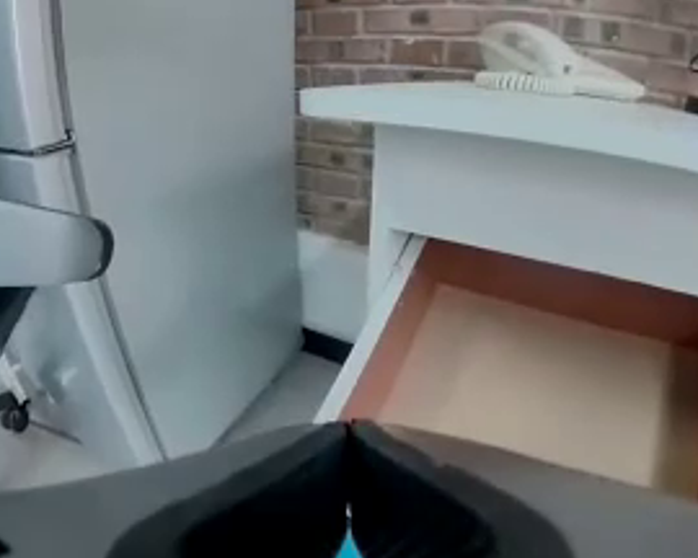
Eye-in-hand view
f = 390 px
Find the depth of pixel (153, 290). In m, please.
Estimated at 0.552 metres.
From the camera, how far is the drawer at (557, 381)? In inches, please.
Maybe 12.2 inches.
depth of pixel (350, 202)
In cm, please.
Somewhere near 88.0 centimetres.
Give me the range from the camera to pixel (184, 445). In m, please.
Around 0.700 metres.
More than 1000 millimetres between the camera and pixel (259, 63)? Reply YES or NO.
NO
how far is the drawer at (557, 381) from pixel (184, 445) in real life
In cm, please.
My estimate is 66.8 centimetres.
